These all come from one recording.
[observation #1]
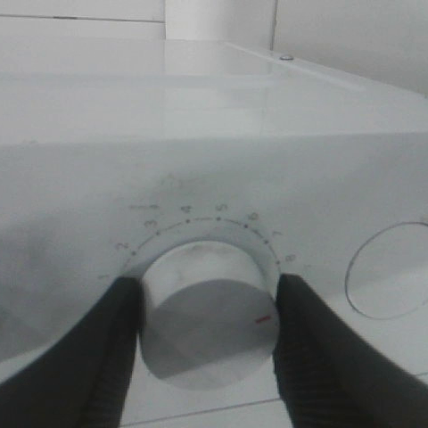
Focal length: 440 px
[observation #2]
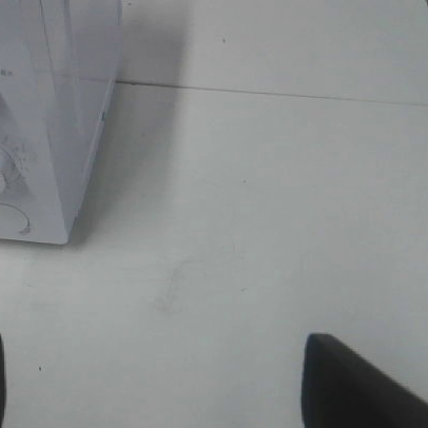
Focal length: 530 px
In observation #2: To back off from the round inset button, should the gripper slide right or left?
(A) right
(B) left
A

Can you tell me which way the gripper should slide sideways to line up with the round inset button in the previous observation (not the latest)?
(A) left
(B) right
B

